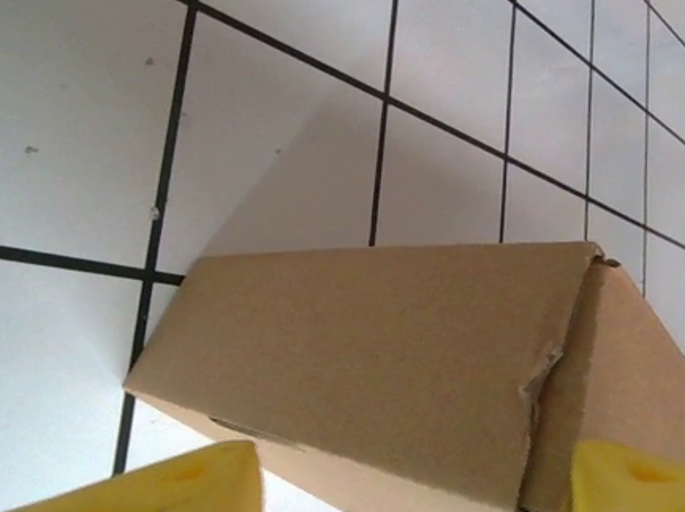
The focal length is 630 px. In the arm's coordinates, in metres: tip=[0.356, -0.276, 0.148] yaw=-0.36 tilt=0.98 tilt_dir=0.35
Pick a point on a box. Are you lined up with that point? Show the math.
Box: pixel (421, 386)
Spot straight below the gripper: (61, 392)
Error right in the image: about 0.021 m
Error up in the image: about 0.010 m
Image right, in the arm's axes = (cos(yaw), sin(yaw)) = (cos(-0.36), sin(-0.36)) = (0.936, -0.352)
Image up, in the arm's axes = (-sin(yaw), cos(yaw)) = (0.352, 0.936)
Move = error right * image right + error up * image up = 0.021 * (0.936, -0.352) + 0.010 * (0.352, 0.936) = (0.023, 0.002) m
New position = tip + move = (0.356, -0.276) + (0.023, 0.002) = (0.379, -0.274) m
Distance to move = sqrt(0.023^2 + 0.002^2) = 0.023 m
Lined up (within 0.02 m)? 0.023 >= 0.02, so no
